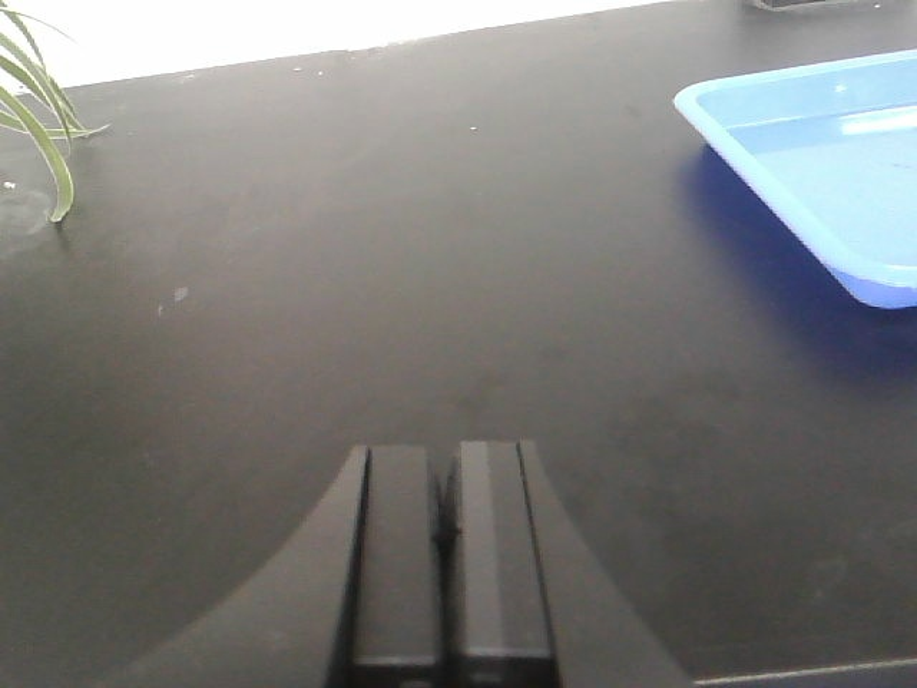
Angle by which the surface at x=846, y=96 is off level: 77 degrees
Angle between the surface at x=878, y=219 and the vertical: 88 degrees
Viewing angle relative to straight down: 52 degrees
